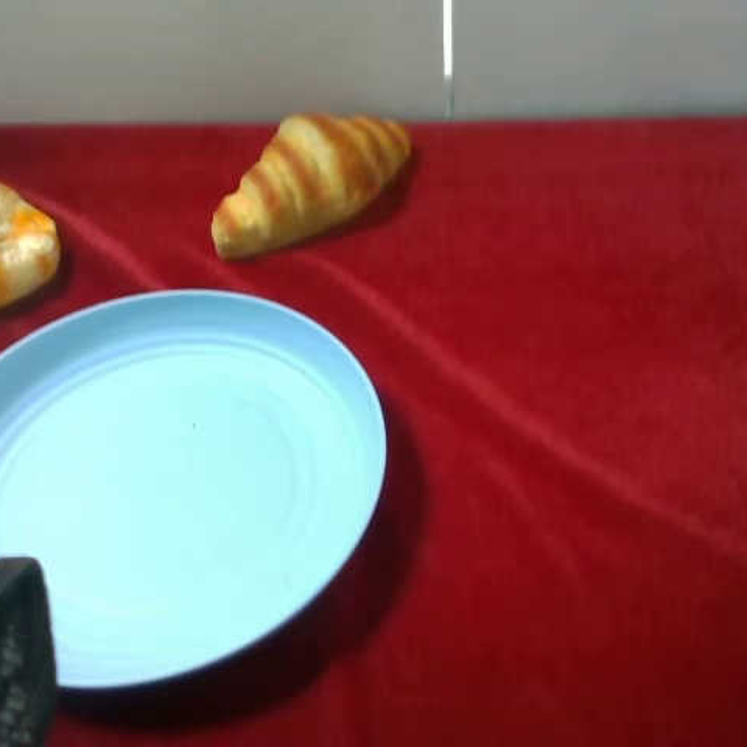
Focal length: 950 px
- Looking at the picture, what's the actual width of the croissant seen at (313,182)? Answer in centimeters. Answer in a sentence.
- The span of the croissant seen at (313,182) from edge to edge is 7.6 centimeters.
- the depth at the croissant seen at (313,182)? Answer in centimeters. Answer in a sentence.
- The distance from the camera to the croissant seen at (313,182) is 57.5 centimeters.
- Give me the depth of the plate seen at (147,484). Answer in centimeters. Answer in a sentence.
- The camera is separated from the plate seen at (147,484) by 46.8 centimeters.
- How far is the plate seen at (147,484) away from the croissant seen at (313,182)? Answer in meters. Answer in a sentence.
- The segment joining the plate seen at (147,484) and the croissant seen at (313,182) has a length of 0.215 meters.
